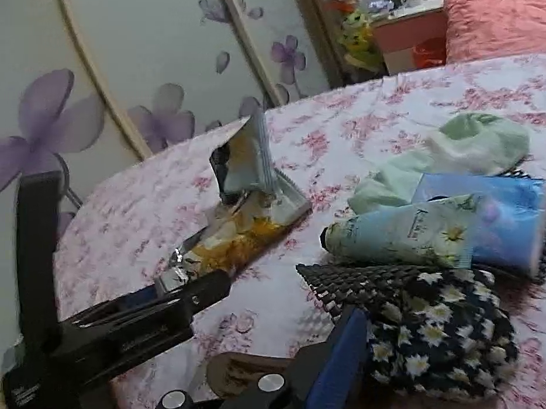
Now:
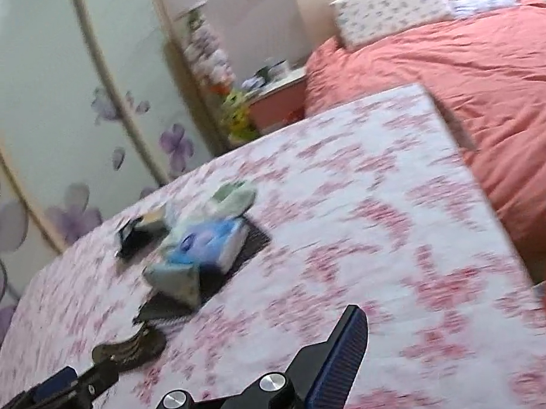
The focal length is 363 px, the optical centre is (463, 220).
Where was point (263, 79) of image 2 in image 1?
[393, 3]
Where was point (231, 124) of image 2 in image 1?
[350, 43]
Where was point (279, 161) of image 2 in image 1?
[540, 101]
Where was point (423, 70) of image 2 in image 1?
out of view
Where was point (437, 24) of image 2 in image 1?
out of view
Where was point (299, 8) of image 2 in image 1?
out of view
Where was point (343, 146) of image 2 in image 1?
out of view
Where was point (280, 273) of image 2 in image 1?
out of view
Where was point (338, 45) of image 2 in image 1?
out of view
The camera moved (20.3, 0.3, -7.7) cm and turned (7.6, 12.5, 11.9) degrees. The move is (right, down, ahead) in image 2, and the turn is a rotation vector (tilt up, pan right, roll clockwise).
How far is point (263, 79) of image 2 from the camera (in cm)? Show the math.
Same point in image 1: (393, 3)
Lens distortion: too large to triangulate
Estimated depth ≈ 183.5 cm
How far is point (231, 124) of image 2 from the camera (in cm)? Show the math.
Same point in image 1: (350, 43)
Lens distortion: too large to triangulate
Estimated depth ≈ 191.3 cm
